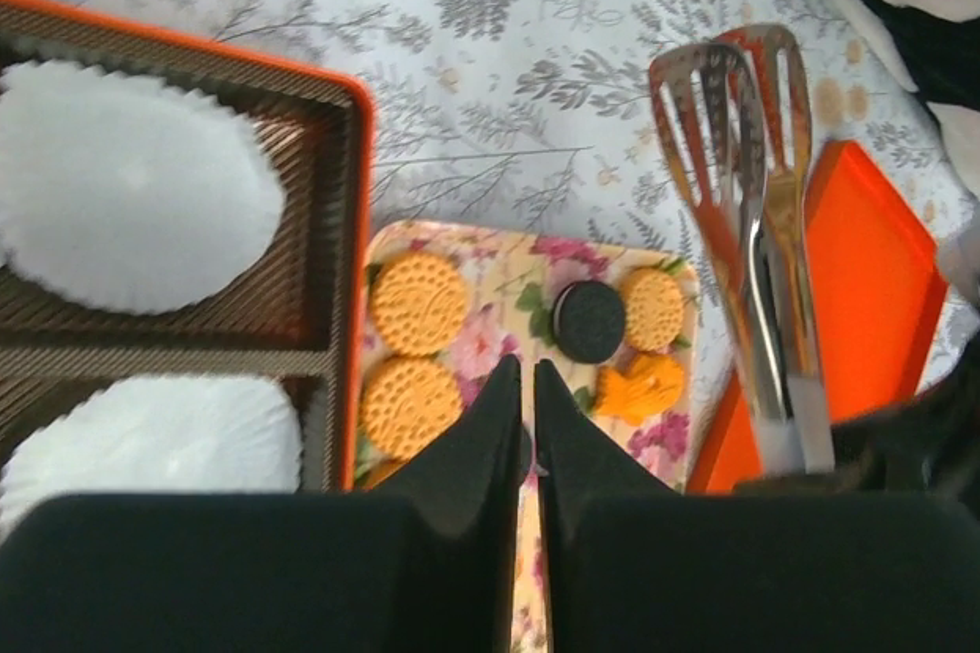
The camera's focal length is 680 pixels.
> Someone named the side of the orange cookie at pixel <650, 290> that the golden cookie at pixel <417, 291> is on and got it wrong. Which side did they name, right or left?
right
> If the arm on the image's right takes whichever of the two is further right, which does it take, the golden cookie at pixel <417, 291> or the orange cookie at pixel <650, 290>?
the orange cookie
